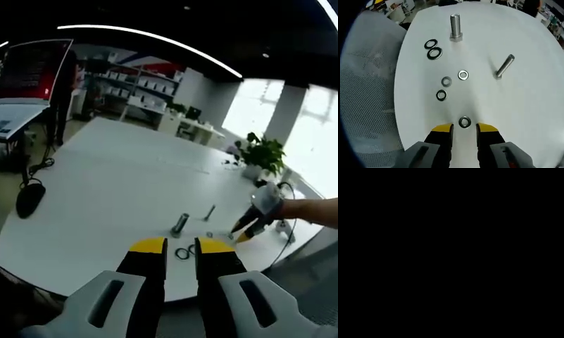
Seen from the camera, the spot at pixel 520,28 lies at a depth of 0.191 m.
The camera sees the upright stud at 455,28 at a depth of 0.145 m.
The range from the camera to the spot at pixel 418,90 is 0.148 m.
